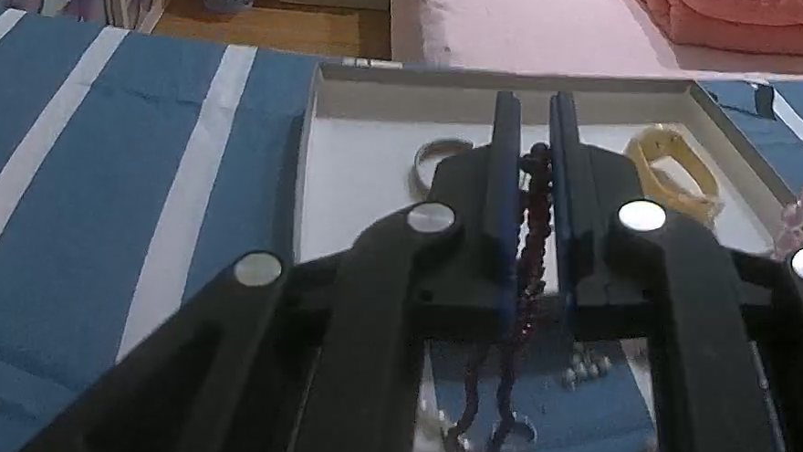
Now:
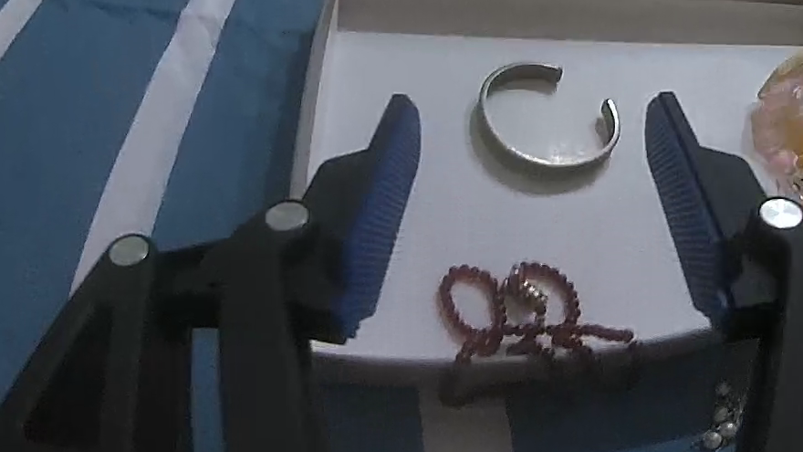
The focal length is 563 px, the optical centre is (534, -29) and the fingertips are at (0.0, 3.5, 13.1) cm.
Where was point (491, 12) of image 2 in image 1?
[438, 106]
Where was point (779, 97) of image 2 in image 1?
[635, 156]
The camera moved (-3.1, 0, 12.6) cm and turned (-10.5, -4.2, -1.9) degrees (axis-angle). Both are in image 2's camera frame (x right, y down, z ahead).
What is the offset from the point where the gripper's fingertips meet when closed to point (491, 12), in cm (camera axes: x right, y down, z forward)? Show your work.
Same point in image 1: (438, 106)
Lens distortion: too large to triangulate
Estimated depth ≈ 30.5 cm
Right of the camera = (x - centre x) × depth / focal length = (491 - 534) × 30.5 / 563 = -2.3 cm
Down from the camera = (y - centre y) × depth / focal length = (12 - (-29)) × 30.5 / 563 = 2.2 cm
From the fingertips = (right, down, depth) - fingertips = (-2.3, 2.2, 30.5) - (0.0, 3.5, 13.1) = (-2.3, -1.3, 17.4) cm
Between the fingers? no
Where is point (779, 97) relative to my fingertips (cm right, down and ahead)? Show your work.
Same point in image 1: (635, 156)
Lens distortion: too large to triangulate
Estimated depth ≈ 26.8 cm
Right of the camera ≈ 12.8 cm
Down from the camera ≈ 6.5 cm
From the fingertips = (right, down, depth) - fingertips = (12.8, 6.5, 26.8) - (0.0, 3.5, 13.1) = (12.8, 3.0, 13.7) cm
Between the fingers? no
